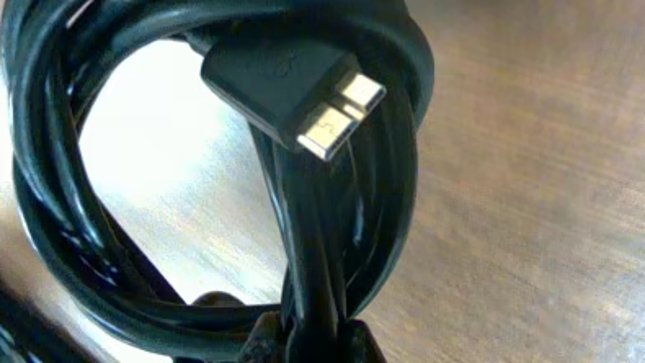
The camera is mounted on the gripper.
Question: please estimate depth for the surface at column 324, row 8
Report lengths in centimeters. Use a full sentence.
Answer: The surface at column 324, row 8 lies at roughly 7.7 centimeters from the camera.

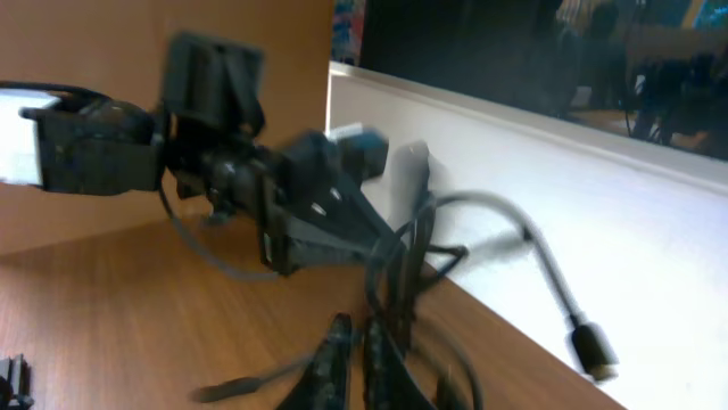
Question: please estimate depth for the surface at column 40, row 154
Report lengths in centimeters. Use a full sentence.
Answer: The surface at column 40, row 154 lies at roughly 24.0 centimeters from the camera.

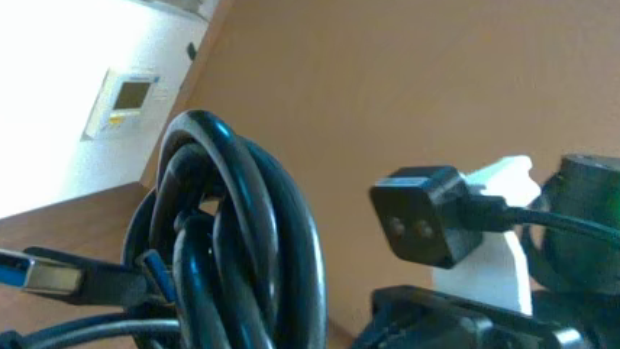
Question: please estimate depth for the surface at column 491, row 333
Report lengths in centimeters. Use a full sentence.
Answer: The surface at column 491, row 333 lies at roughly 20.0 centimeters from the camera.

